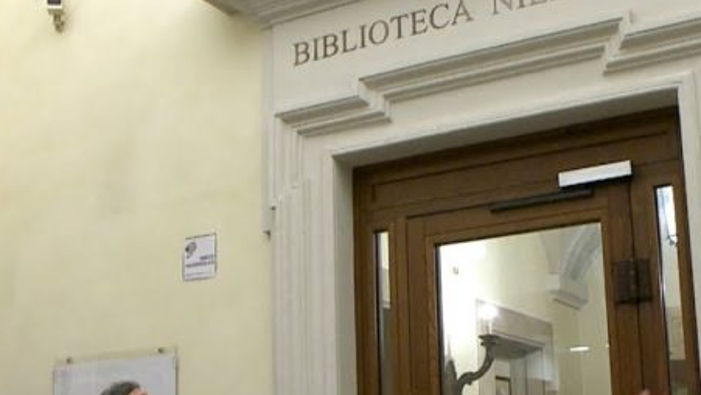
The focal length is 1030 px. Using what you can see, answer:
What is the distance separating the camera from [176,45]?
5.02 metres

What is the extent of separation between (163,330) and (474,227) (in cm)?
152

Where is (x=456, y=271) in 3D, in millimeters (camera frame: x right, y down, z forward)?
(429, 299, 4161)

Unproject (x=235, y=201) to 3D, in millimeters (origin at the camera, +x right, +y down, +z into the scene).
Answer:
(-491, 22, 4628)

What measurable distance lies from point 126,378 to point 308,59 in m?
1.63

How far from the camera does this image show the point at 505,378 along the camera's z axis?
3.94 metres

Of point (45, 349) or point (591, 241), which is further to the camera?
point (45, 349)

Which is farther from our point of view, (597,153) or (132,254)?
(132,254)

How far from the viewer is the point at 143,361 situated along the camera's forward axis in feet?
15.5

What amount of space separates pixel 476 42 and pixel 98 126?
6.76ft

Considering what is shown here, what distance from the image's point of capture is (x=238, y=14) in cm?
483

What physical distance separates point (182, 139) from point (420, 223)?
1.25 meters

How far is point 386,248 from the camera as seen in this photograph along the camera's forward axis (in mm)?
4357

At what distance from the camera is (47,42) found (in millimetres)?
5540

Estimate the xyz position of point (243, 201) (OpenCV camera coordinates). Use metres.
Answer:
(-0.46, 0.02, 4.60)

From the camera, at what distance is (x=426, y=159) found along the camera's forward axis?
4.31 meters

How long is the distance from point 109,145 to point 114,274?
24.8 inches

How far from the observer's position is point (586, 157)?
12.8 feet

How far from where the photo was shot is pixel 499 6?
4.05 meters

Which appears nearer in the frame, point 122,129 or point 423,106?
point 423,106

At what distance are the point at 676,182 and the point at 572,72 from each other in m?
0.57
